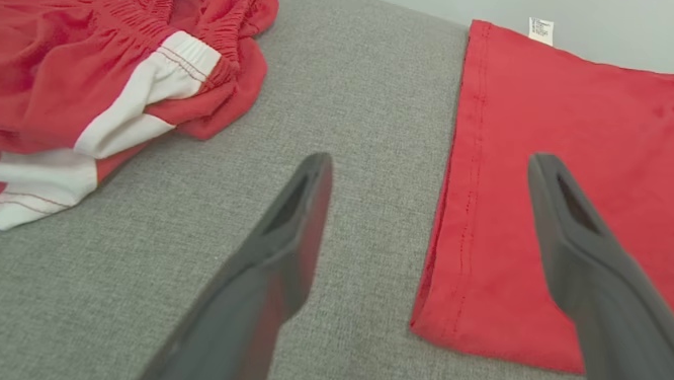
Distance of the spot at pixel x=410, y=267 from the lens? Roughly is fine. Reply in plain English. The scene depth at the spot at pixel x=410, y=267 is 22cm.
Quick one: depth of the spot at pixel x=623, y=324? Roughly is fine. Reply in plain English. From the look of it, the spot at pixel x=623, y=324 is 6cm from the camera.
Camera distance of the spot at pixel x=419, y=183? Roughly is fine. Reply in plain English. From the viewpoint of this photo, the spot at pixel x=419, y=183 is 25cm away.
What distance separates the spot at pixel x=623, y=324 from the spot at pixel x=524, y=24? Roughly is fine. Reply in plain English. In the real scene, the spot at pixel x=623, y=324 and the spot at pixel x=524, y=24 are separated by 57cm, point to point.
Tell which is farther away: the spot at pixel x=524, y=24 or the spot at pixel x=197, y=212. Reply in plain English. Checking the spot at pixel x=524, y=24 against the spot at pixel x=197, y=212, the farther from the camera turns out to be the spot at pixel x=524, y=24.
